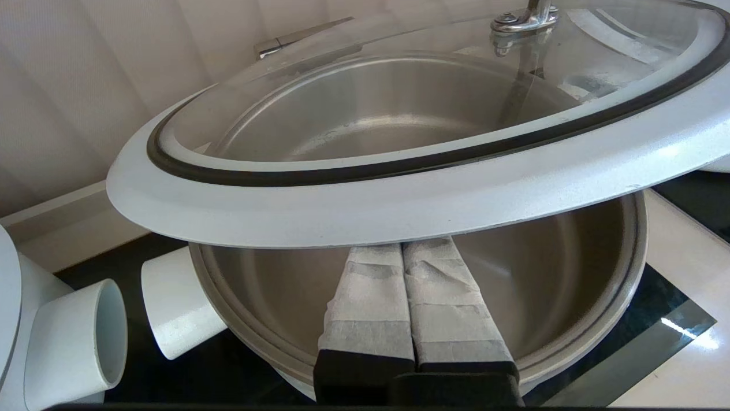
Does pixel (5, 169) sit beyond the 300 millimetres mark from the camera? Yes.
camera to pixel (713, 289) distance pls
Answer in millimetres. About 331 millimetres from the camera.
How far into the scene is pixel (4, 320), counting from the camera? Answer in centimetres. I'd estimate 20.4 centimetres.
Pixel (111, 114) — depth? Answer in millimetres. Close to 404 millimetres.
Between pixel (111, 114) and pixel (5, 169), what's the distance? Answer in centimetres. approx 11.9 centimetres
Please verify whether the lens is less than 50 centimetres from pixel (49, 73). Yes.
